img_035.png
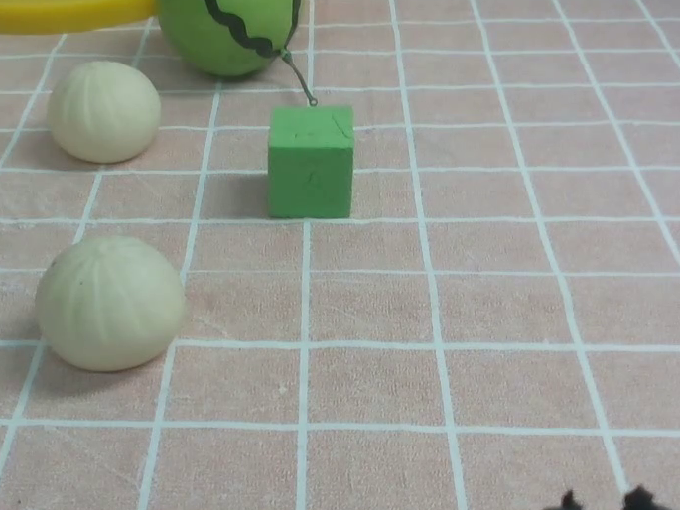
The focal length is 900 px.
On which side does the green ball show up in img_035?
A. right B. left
B
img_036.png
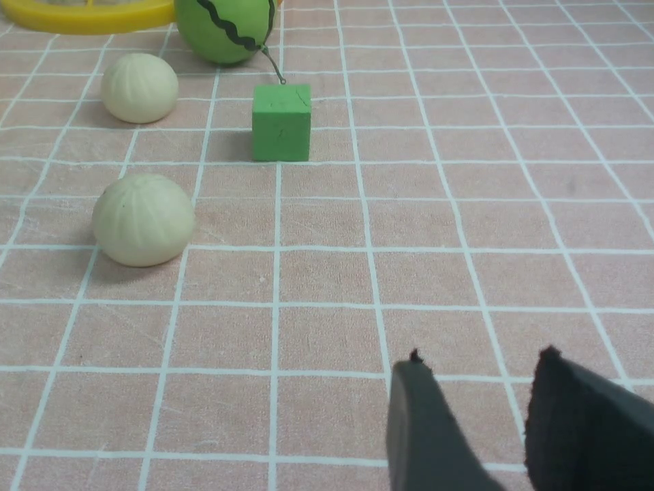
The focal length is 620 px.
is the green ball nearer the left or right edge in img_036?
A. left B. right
A
